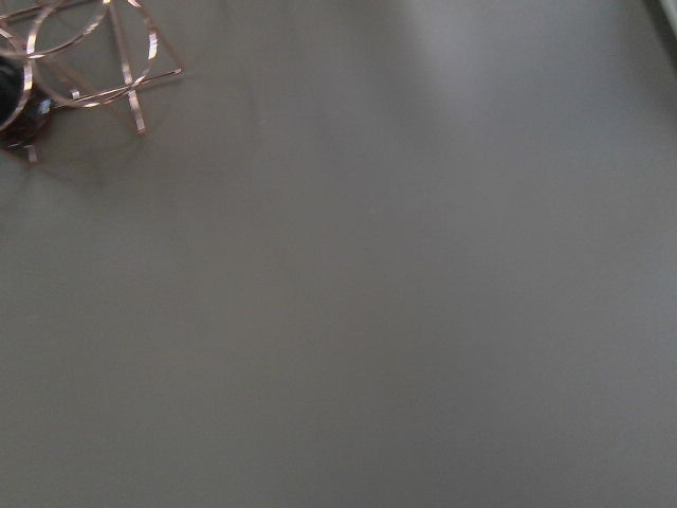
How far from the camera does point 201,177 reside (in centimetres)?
38.0

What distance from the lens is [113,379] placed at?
0.359 meters

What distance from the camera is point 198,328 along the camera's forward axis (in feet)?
1.186

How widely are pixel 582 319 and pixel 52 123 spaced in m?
0.432

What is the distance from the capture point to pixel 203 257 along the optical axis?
14.58 inches

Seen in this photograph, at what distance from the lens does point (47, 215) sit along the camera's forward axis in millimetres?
380

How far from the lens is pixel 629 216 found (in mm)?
360

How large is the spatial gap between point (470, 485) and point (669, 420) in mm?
144

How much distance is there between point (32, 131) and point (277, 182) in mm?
201

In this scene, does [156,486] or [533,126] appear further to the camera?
[533,126]

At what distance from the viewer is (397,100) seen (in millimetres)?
384

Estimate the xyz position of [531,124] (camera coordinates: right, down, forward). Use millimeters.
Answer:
(147, -101, 376)

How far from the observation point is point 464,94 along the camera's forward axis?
1.254 ft

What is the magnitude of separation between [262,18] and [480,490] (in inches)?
15.47

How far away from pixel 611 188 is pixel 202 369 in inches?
12.97

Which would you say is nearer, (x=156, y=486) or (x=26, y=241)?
(x=156, y=486)

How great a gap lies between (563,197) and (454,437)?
19.3cm

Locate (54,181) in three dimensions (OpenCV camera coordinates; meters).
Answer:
(-0.222, -0.059, 0.384)

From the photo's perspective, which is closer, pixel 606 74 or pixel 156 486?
pixel 156 486

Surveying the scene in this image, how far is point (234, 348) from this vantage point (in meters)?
0.358

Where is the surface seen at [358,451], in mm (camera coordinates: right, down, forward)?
(13, 136, 345)
